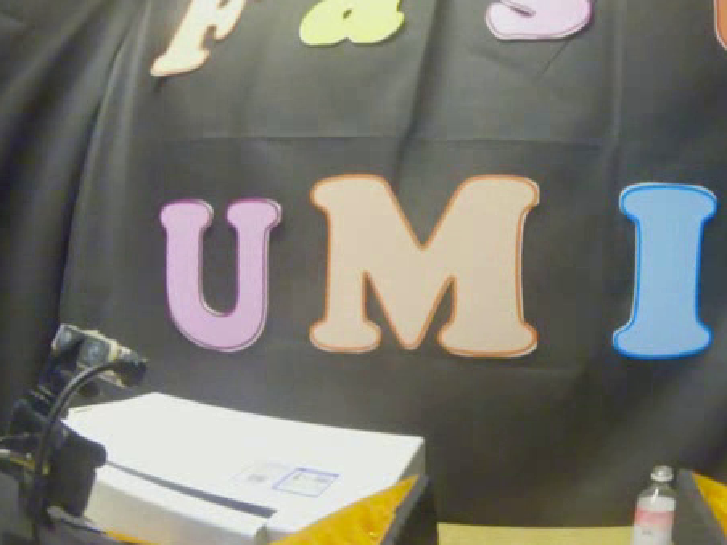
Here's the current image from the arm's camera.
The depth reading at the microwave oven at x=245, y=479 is 454 millimeters.
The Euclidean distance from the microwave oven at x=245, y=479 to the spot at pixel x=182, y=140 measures 759 millimeters.
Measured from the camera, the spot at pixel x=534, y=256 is 728 millimeters away.
